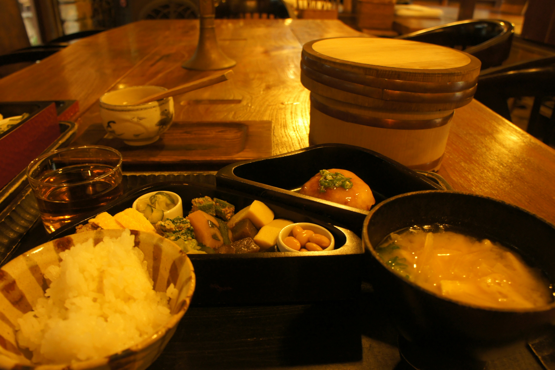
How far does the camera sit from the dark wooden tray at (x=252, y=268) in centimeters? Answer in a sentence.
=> The dark wooden tray at (x=252, y=268) sits about 32.7 cm away.
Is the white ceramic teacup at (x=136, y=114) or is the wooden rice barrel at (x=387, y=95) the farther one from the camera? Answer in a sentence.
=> My answer is the white ceramic teacup.
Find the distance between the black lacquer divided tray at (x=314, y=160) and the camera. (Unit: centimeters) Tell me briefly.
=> Approximately 47.2 cm.
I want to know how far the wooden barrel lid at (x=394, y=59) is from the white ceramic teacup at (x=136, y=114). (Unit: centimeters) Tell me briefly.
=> roughly 28.4 cm
